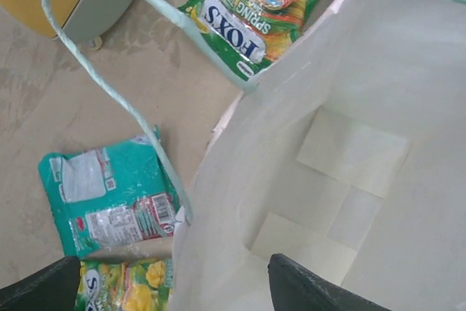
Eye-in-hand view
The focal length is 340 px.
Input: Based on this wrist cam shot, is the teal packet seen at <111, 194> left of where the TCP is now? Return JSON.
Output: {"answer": true}
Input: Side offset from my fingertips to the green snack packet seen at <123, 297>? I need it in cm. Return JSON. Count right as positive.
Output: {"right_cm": -6.8}
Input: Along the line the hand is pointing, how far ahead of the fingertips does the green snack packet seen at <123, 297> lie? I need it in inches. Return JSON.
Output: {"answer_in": 3.8}
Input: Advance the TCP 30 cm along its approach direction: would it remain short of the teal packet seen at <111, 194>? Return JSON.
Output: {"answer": false}
